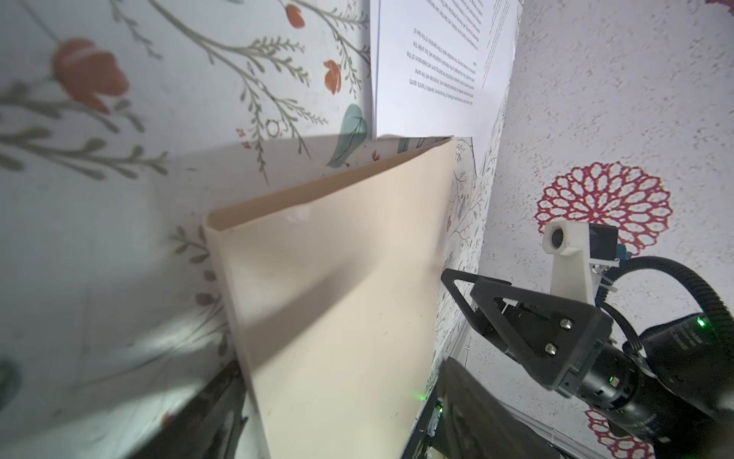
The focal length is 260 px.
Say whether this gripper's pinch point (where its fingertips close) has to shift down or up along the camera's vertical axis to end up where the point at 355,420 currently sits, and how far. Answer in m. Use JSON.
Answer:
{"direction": "down", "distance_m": 0.068}

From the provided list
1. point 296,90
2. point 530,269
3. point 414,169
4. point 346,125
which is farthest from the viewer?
point 530,269

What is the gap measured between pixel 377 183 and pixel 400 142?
45 mm

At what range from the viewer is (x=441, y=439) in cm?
37.3

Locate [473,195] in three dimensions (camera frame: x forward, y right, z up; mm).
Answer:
(369, 186, 44)

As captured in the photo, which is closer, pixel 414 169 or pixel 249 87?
pixel 249 87

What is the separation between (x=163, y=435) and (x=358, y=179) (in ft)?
0.340

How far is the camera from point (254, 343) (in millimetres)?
88

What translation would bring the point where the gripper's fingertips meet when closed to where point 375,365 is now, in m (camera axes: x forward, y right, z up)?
(0.082, 0.022, -0.038)

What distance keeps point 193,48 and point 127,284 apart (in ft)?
0.189

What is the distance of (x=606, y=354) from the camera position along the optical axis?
8.59 inches

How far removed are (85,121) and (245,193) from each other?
3.8cm

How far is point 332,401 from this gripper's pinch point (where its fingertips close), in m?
0.057

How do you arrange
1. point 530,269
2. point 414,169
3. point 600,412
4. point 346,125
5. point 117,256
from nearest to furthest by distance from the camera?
point 117,256, point 346,125, point 414,169, point 600,412, point 530,269

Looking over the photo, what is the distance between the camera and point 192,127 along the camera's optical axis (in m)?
0.068

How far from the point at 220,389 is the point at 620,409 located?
0.314 m

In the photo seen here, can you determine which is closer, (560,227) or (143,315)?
(143,315)

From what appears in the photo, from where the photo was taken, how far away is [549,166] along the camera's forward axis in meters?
0.477

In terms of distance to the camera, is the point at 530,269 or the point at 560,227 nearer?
the point at 560,227

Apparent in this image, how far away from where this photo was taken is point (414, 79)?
0.526 ft

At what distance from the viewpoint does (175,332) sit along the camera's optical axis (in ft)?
0.242

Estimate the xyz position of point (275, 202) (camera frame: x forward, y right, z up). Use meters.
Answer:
(0.091, -0.025, 0.009)

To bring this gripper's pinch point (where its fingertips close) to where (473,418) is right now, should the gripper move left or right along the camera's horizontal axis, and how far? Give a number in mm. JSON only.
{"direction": "right", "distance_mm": 37}

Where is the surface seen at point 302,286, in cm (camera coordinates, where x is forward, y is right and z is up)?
(10.2, -1.7, -2.2)

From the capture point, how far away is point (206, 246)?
76mm

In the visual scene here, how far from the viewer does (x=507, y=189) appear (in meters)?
0.526

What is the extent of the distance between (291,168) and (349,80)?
1.96 inches
